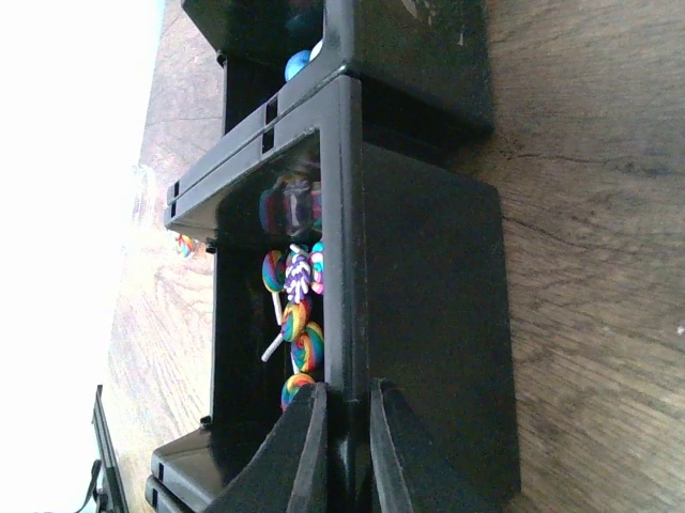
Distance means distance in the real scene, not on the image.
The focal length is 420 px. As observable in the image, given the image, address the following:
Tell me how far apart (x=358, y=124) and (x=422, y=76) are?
0.126 feet

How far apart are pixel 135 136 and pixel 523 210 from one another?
2.299 ft

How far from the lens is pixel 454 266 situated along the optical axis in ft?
0.400

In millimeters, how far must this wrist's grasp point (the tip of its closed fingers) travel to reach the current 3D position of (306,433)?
29

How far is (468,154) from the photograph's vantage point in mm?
161

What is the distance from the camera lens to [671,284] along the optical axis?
0.351 feet

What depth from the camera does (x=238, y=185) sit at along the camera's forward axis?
143 millimetres

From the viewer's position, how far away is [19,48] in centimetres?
58.0

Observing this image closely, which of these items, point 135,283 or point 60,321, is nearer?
point 135,283

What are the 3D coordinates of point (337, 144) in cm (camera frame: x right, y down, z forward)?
(-0.1, -2.5, 9.4)

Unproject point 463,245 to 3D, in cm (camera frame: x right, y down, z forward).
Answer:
(3.8, -0.3, 12.7)

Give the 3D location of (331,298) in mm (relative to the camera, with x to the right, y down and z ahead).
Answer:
(-2, 9, 91)

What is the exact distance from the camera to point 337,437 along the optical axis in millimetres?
85

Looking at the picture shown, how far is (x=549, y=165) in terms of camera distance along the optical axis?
0.445 ft

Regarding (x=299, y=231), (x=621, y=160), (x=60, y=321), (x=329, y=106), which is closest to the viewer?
(x=329, y=106)

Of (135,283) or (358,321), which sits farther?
(135,283)

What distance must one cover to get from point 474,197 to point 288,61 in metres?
0.184

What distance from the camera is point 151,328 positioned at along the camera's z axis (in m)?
0.496

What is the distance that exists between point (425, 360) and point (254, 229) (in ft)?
0.390

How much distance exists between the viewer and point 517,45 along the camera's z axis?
149 millimetres

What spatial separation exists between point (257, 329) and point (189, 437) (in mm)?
66

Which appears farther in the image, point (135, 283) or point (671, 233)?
point (135, 283)

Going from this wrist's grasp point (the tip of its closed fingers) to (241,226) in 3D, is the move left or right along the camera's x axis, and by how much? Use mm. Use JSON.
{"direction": "left", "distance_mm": 48}

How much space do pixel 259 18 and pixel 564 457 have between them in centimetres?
24.4

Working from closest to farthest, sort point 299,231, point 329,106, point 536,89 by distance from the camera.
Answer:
1. point 329,106
2. point 536,89
3. point 299,231

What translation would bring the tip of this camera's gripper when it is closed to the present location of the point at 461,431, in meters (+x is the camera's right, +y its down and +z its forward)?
(0.032, 0.014, 0.021)

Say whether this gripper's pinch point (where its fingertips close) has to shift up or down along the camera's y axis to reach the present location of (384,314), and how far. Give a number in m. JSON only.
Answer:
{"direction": "up", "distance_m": 0.021}
